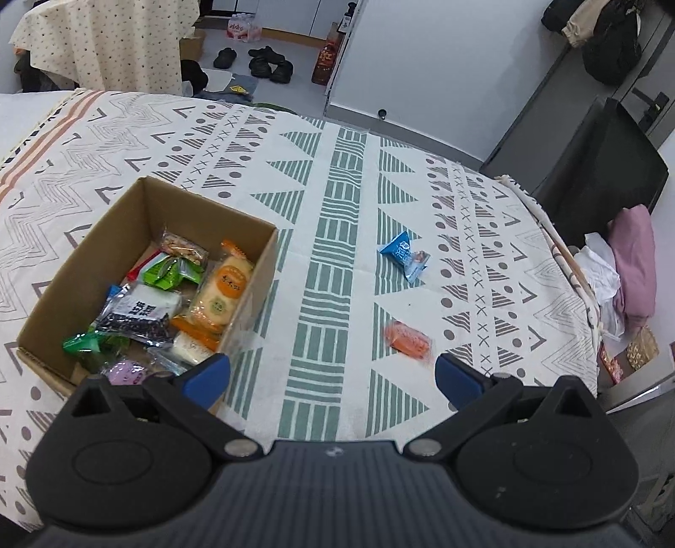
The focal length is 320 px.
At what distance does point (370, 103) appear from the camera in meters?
1.372

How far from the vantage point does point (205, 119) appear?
0.486 m

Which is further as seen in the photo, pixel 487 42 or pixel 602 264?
pixel 487 42

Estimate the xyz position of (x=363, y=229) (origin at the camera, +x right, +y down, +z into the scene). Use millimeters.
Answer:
(41, -71, 427)

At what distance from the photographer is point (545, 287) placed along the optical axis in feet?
1.503

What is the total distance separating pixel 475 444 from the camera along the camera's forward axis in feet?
0.187

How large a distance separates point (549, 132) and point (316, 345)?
141.3 cm

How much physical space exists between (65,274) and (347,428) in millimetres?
286

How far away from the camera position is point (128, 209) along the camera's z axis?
0.247 metres

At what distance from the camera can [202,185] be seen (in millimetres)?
399

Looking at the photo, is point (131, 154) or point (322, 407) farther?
point (131, 154)

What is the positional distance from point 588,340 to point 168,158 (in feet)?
2.453

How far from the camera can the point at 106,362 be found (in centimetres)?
20.8

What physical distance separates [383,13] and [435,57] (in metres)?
0.313

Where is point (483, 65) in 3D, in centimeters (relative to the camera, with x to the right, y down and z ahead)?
(69.6, -100.2, 107.7)

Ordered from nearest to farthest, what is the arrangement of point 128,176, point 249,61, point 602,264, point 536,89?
point 128,176 < point 602,264 < point 536,89 < point 249,61

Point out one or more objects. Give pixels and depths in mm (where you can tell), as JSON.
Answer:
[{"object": "blue snack packet", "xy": [405, 256], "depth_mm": 389}, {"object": "bottle", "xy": [327, 59], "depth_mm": 1457}, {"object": "open cardboard box", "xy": [257, 275], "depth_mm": 239}, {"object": "tablecloth-covered table", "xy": [338, 177], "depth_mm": 477}, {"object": "dark chair", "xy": [603, 169]}]

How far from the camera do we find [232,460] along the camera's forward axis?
0.055 m
